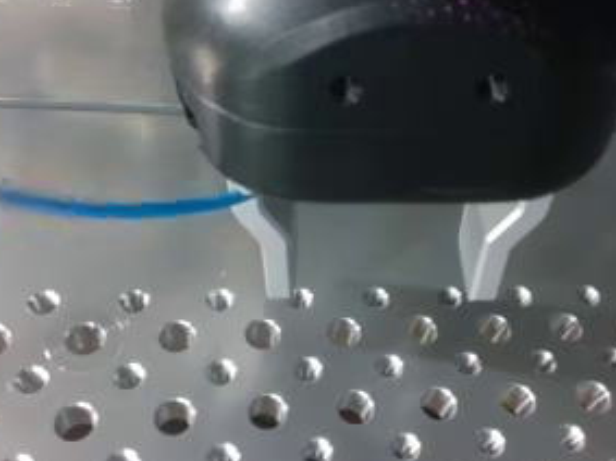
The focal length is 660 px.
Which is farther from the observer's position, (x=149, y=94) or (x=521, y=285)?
(x=149, y=94)

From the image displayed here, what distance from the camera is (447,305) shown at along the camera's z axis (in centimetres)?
17.2

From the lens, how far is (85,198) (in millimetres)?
179

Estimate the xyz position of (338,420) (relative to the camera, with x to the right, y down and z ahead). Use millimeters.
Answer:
(7, 43, 147)

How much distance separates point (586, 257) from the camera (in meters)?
0.189

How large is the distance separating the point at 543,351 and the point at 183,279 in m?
0.093

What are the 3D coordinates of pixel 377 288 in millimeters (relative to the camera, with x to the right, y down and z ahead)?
(18, 15, 173)

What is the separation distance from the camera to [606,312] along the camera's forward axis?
0.177m

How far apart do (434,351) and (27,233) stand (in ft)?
0.348

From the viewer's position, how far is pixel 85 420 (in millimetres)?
142

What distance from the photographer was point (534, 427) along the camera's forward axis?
0.153 metres

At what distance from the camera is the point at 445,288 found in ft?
0.576

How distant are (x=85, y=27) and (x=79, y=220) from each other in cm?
8.4

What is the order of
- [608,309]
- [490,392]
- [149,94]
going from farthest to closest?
[149,94]
[608,309]
[490,392]

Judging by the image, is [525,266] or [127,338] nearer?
[127,338]

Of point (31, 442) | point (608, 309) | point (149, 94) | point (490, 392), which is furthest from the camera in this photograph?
point (149, 94)

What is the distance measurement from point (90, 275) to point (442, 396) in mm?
90

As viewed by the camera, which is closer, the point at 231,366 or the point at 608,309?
the point at 231,366

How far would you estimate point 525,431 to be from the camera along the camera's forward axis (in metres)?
0.152

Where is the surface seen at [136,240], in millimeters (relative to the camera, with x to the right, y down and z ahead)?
(-44, 3, 172)

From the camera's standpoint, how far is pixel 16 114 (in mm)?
196

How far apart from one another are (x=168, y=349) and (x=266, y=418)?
28 mm
